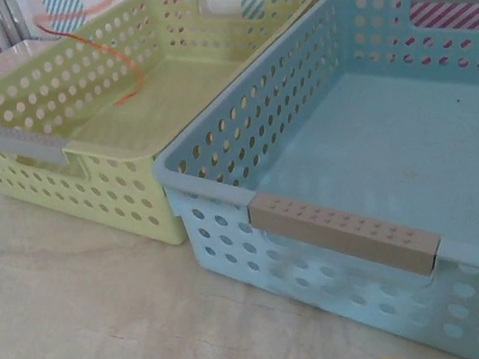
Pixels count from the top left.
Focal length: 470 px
Which vertical rule-of-thirds line is the grey dotted grip strip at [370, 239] farther from: left or right?

left

Would the grey dotted grip strip sit on the right once the photo is rotated through 180 degrees?

no

